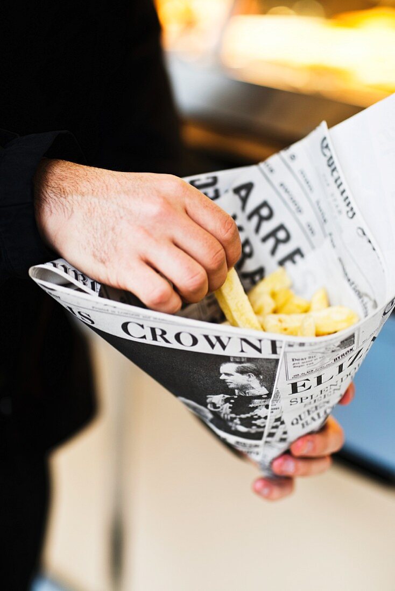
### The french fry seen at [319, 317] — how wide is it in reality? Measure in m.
Best guess: 0.015 m.

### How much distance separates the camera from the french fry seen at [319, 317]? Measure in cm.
It's 48.5 cm away.

